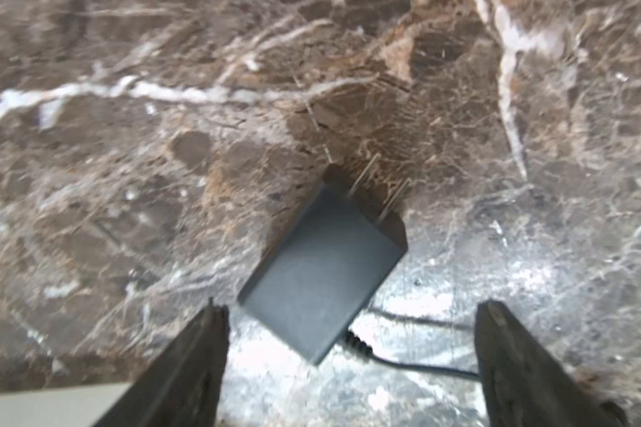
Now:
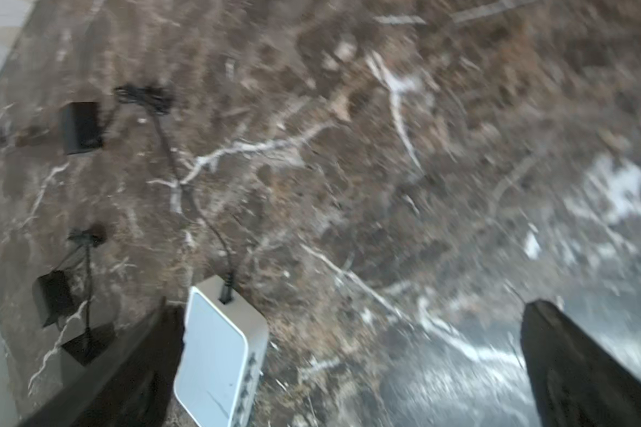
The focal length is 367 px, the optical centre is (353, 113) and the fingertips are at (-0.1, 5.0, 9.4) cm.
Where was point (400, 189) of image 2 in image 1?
[483, 208]
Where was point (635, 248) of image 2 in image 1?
out of view
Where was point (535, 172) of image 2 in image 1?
out of view
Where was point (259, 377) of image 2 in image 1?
out of view
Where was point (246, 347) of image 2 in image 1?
out of view
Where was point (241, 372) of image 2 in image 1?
out of view
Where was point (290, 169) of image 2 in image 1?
[260, 150]
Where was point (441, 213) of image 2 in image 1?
[545, 251]
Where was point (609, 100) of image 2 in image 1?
out of view
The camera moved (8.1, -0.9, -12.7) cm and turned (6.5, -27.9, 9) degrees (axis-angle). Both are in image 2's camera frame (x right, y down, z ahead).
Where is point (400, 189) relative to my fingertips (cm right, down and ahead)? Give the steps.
Same point in image 1: (483, 208)
Lens distortion: small
With the camera's turn undone = (483, 208) rotated by (-6.5, 27.9, -9) degrees = (794, 255)
Shift in x = 794 - 400 = 394 px
Pixels from centre = 794 - 353 = 441 px
Depth = (focal length × move right - pixels from centre × move ahead) / shift = (367 × 8.1 - 441 × (-12.7)) / 394 = (2972.7 - (-5600.7)) / 394 = 8573.4 / 394 = 21.8 cm
Right of the camera ≈ 2.7 cm
Down from the camera ≈ 4.2 cm
From the fingertips = (right, down, depth) - fingertips = (2.7, 4.2, 21.8) - (-0.1, 5.0, 9.4) = (2.8, -0.8, 12.4) cm
Between the fingers? no
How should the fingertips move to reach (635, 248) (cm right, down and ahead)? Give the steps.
Same point in image 1: out of view, so can't triangulate
Depth ≈ 16.1 cm
Right of the camera ≈ 12.4 cm
Down from the camera ≈ 5.6 cm
From the fingertips = (right, down, depth) - fingertips = (12.4, 5.6, 16.1) - (-0.1, 5.0, 9.4) = (12.5, 0.6, 6.7) cm
Between the fingers? no
